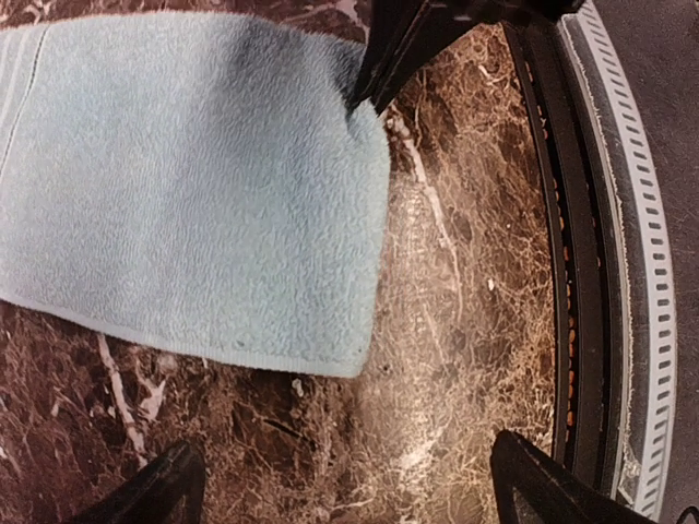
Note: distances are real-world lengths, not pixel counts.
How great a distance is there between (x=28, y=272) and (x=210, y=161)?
10.6cm

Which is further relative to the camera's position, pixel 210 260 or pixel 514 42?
pixel 514 42

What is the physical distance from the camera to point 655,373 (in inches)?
7.21

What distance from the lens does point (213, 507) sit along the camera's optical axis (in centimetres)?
14.0

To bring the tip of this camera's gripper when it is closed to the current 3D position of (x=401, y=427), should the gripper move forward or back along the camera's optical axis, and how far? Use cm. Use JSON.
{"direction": "forward", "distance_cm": 6.7}

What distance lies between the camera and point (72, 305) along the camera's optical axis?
14.0 centimetres

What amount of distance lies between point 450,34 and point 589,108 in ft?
0.536

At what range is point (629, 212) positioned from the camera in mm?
197

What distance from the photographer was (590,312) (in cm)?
18.4

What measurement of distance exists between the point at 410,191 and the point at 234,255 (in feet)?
0.289

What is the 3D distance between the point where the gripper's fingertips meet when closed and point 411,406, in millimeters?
76

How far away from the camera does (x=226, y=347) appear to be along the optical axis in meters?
0.146

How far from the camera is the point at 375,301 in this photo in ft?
0.524

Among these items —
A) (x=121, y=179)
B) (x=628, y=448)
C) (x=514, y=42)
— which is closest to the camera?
(x=121, y=179)

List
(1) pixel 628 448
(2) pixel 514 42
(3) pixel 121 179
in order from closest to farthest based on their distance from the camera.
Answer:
(3) pixel 121 179 → (1) pixel 628 448 → (2) pixel 514 42

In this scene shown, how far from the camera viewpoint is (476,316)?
173mm

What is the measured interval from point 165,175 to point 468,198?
14.6 cm

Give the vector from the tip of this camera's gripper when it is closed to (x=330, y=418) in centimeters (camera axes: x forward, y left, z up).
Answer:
(6.3, 0.7, -1.4)

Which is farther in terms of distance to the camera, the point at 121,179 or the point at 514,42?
the point at 514,42

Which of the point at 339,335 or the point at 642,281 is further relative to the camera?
the point at 642,281

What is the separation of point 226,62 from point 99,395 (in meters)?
0.168

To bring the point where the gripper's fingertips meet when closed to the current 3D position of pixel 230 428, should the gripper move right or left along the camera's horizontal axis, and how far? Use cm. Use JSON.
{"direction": "left", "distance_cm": 5.0}

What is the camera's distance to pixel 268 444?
0.490 ft

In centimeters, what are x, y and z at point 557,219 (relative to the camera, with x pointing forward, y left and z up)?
(19.0, -12.5, 2.5)

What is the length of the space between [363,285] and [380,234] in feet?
0.077

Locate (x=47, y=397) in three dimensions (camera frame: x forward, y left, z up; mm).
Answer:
(135, 142, -65)

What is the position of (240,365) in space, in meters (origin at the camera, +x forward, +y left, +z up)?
(0.154, 0.043, -0.044)
